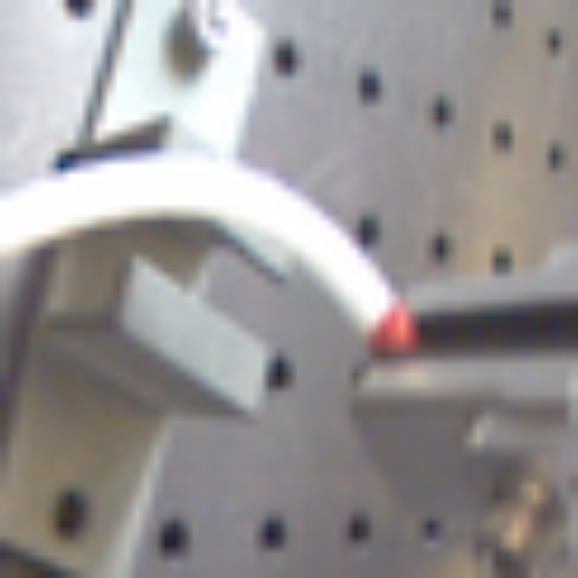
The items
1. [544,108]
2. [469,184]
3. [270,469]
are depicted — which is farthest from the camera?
[544,108]

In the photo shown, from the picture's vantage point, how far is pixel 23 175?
0.166 metres

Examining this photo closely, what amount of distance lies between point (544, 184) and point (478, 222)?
1.27 inches

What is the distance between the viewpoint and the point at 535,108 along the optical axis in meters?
0.266

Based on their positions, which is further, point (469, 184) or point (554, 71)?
point (554, 71)

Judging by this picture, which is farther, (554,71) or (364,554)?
(554,71)

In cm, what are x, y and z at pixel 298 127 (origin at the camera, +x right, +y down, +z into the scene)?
(0.2, -2.5, 20.8)

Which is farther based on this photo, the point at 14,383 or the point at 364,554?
the point at 364,554

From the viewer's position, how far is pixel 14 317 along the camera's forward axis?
164 mm

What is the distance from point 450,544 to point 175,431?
0.084 meters

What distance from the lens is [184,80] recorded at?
18.5cm

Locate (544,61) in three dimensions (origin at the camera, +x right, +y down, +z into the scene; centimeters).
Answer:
(7.2, -4.8, 27.1)

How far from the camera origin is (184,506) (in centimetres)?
18.6

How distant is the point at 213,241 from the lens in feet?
0.548

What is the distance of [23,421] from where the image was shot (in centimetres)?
16.0

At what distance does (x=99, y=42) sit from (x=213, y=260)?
3.9 centimetres

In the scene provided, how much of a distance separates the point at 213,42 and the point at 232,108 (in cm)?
1.2

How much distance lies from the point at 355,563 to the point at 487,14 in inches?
4.42

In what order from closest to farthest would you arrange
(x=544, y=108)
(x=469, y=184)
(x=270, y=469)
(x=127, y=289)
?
(x=127, y=289) → (x=270, y=469) → (x=469, y=184) → (x=544, y=108)

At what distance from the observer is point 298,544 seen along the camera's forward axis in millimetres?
205

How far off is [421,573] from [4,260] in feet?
0.384

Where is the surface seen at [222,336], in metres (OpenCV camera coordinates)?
(-0.011, 0.006, 0.158)

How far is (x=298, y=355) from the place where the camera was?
0.206m
